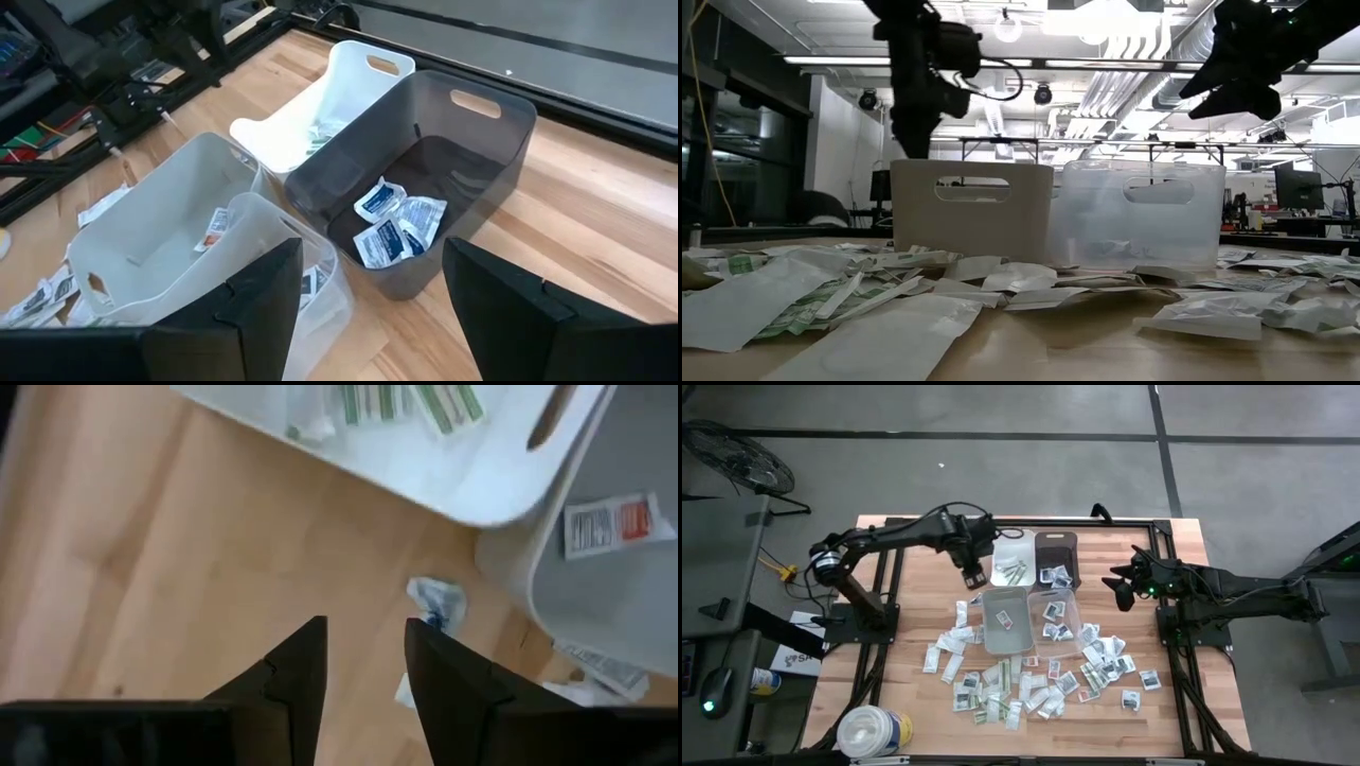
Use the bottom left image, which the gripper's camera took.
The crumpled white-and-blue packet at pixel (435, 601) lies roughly 11.6 cm from the fingertips.
